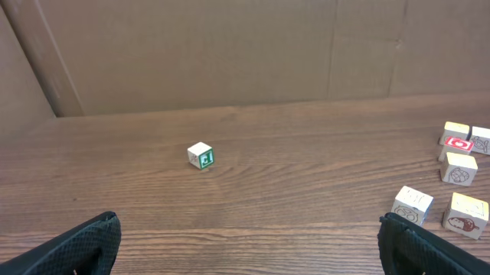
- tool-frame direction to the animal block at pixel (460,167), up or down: Down.
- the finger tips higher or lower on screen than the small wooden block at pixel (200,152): Lower.
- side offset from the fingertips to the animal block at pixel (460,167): Right by 10.9 inches.
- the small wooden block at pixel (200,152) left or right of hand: Left.
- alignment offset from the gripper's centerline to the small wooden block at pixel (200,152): Left by 2.8 inches / down by 4.7 inches.
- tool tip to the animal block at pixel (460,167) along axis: 7.7 inches.
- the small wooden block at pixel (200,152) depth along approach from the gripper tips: 10.6 inches.
